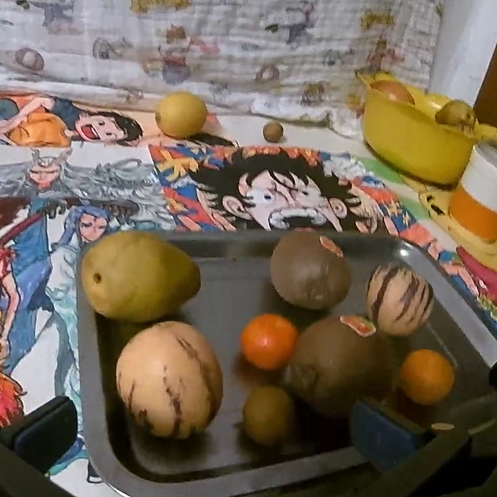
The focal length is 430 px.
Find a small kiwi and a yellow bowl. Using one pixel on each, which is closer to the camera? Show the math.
Small kiwi: at (269, 415), depth: about 20.3 cm
Yellow bowl: at (412, 142), depth: about 47.5 cm
Compare the depths: 20.3 < 47.5
Closer to the camera: small kiwi
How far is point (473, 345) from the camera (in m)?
0.30
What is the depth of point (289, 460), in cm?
20.8
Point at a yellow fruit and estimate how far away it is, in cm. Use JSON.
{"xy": [181, 114], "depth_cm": 45.3}
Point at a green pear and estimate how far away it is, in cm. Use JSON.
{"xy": [138, 276], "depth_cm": 23.5}
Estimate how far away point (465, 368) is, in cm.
28.0
